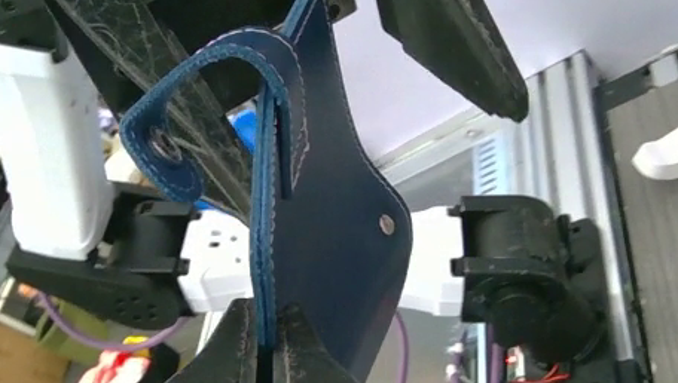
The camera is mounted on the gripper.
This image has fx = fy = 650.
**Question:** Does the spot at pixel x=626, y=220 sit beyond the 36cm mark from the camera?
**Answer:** Yes.

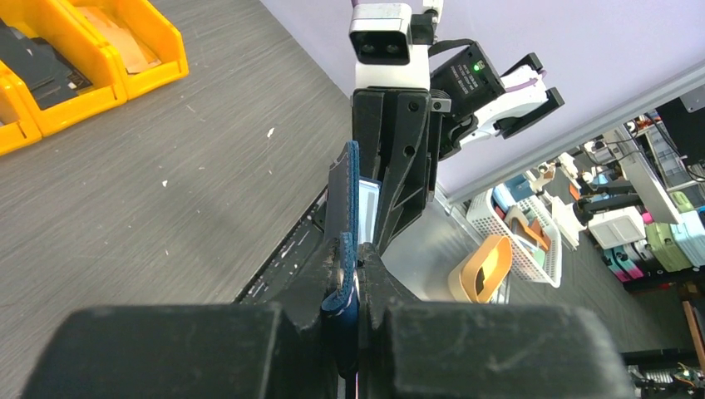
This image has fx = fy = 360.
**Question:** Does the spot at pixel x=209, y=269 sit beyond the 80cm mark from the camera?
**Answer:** No.

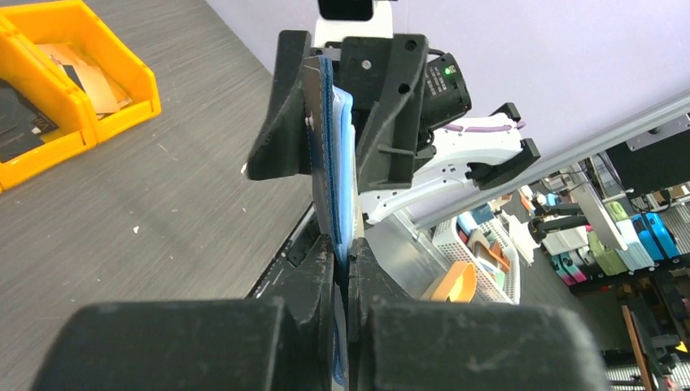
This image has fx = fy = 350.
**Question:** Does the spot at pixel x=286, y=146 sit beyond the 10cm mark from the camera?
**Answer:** Yes.

